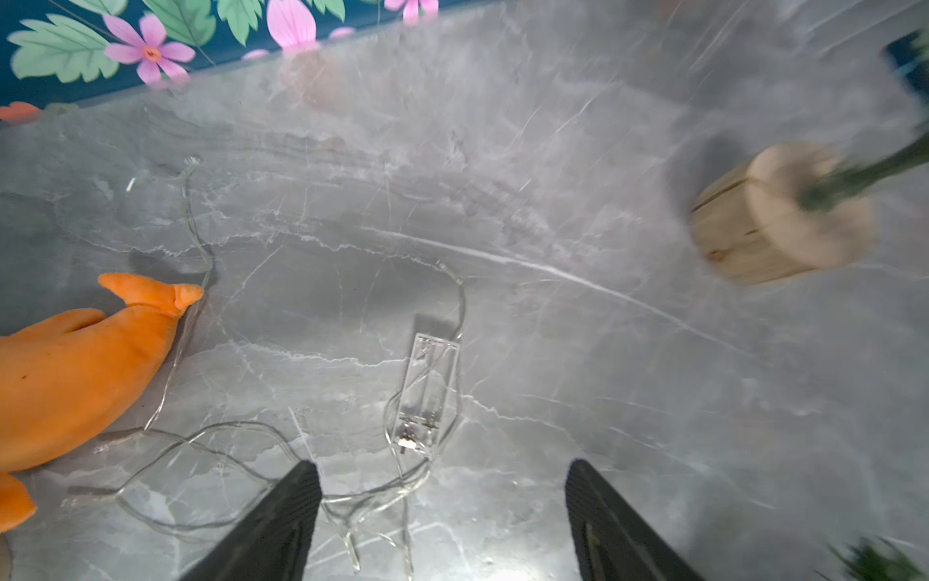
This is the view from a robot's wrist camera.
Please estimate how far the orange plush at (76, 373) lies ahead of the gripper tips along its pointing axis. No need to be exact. That'd be 9 cm.
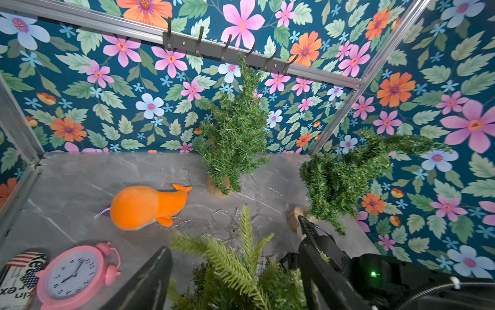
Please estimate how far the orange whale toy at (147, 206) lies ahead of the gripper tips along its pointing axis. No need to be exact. That'd be 28 cm.
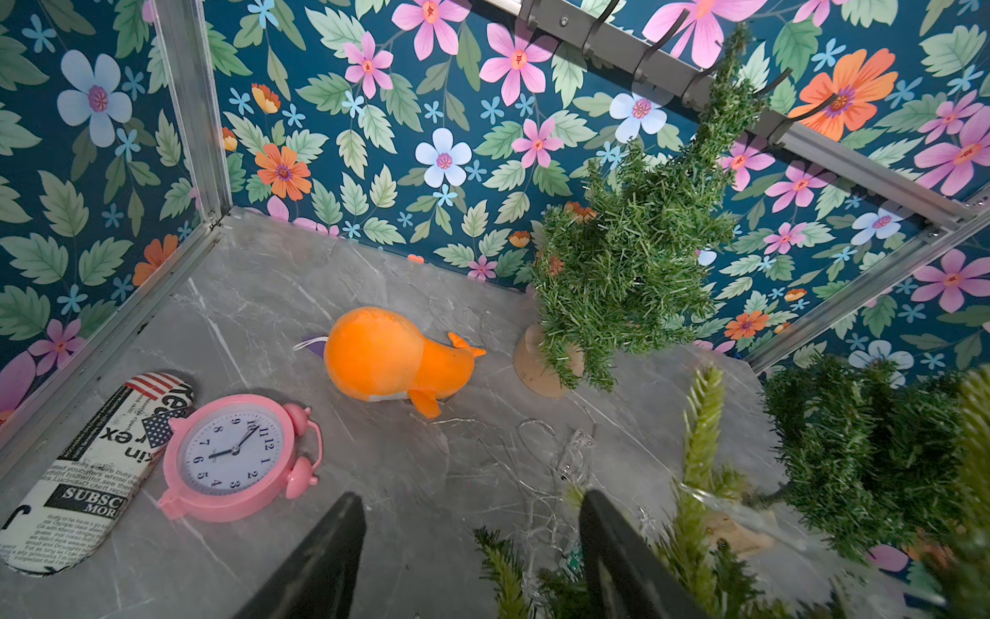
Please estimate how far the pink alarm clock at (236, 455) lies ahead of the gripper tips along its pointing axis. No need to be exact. That'd be 17 cm.
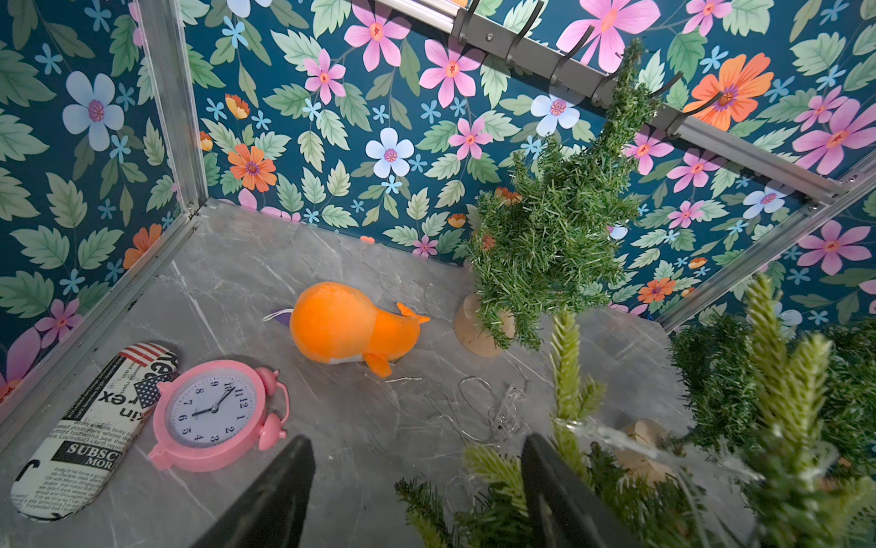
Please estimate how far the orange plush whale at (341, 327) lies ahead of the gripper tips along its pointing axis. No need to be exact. That'd be 27 cm.
